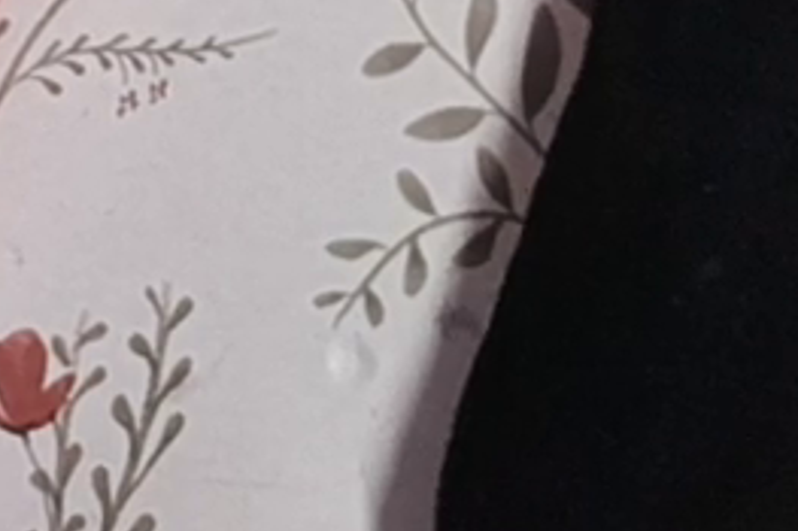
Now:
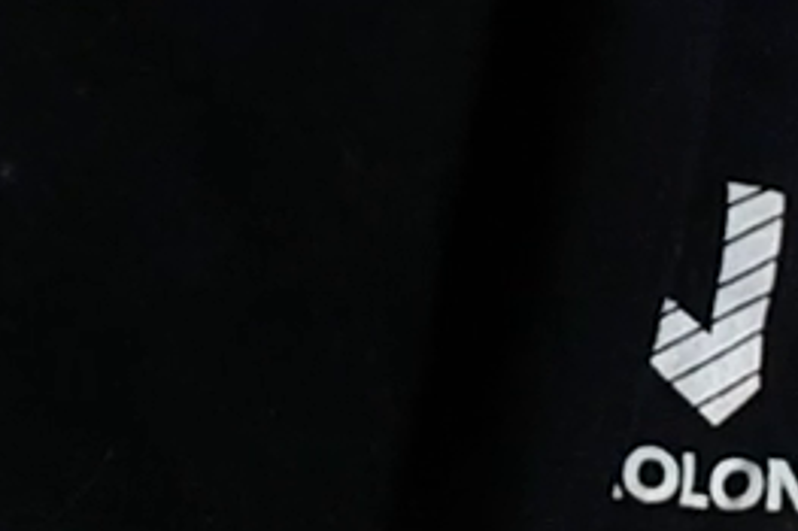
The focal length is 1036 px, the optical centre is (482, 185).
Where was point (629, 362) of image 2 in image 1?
moved
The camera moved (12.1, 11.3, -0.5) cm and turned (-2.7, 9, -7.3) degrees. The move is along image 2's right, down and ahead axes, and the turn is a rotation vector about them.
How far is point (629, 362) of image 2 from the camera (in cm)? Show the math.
In image 1: it moved, so can't triangulate
Depth ≈ 10.5 cm
